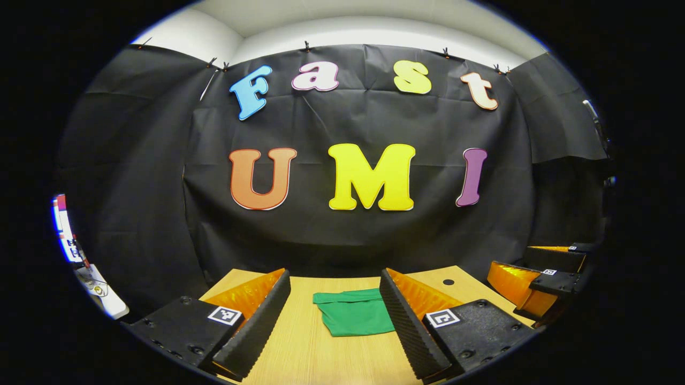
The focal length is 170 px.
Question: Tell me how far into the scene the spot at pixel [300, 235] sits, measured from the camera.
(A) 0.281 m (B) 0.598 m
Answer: (B) 0.598 m

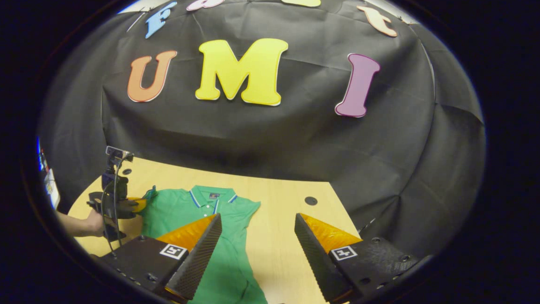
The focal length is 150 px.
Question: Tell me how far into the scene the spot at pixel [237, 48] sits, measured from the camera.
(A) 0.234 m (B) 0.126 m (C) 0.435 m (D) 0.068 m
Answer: (C) 0.435 m

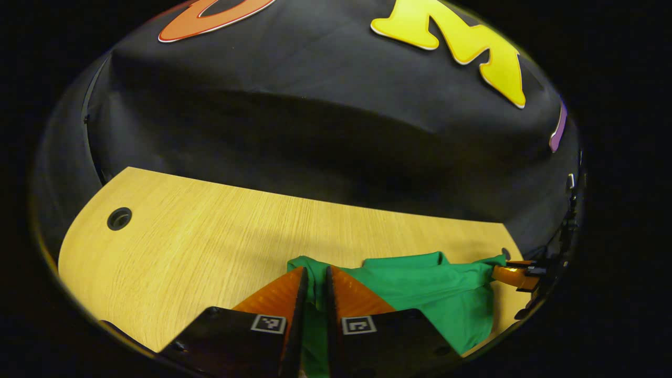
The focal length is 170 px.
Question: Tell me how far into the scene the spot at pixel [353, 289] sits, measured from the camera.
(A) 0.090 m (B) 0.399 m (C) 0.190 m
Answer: (A) 0.090 m

